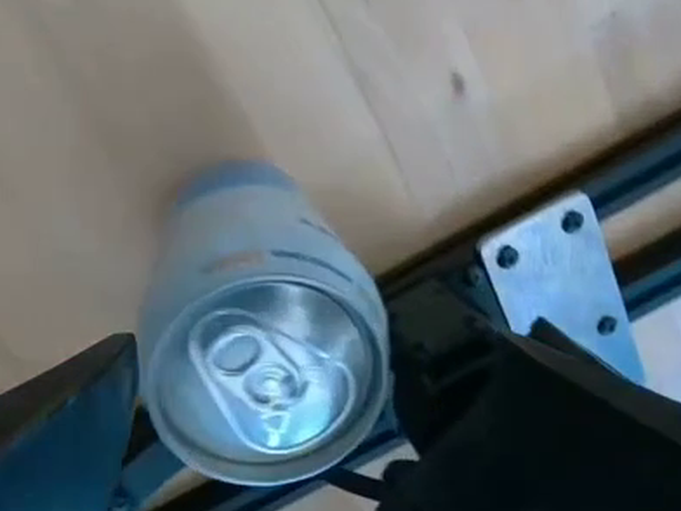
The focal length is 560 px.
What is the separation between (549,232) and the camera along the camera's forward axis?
0.246 metres

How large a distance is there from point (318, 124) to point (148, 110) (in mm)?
68

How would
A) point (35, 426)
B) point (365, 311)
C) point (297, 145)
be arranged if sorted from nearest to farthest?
point (35, 426), point (365, 311), point (297, 145)

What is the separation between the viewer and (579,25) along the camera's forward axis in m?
0.239

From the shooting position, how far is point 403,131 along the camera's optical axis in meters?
0.237

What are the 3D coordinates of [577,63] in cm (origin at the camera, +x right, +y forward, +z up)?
(9.6, 24.4, 7.9)

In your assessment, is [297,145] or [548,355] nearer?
[548,355]

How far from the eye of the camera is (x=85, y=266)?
226 mm

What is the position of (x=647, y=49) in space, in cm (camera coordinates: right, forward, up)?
(12.6, 25.0, 8.5)

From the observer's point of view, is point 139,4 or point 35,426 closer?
point 35,426

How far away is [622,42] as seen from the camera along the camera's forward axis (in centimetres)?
24.6

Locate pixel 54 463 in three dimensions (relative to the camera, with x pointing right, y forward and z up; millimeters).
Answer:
(-36, 67, -26)

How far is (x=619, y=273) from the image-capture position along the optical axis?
0.279 m

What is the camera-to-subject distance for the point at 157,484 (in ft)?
0.737

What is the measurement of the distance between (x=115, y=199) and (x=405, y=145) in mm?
122

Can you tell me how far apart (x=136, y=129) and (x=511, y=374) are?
17.0 centimetres

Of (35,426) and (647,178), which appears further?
(647,178)

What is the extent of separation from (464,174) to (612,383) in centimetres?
17.2

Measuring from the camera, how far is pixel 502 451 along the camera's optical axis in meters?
0.140

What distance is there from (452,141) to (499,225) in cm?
4.6

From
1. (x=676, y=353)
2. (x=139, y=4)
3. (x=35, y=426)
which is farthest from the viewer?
(x=676, y=353)

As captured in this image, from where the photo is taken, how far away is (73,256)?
0.224 metres

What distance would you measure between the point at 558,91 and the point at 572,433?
7.50 inches
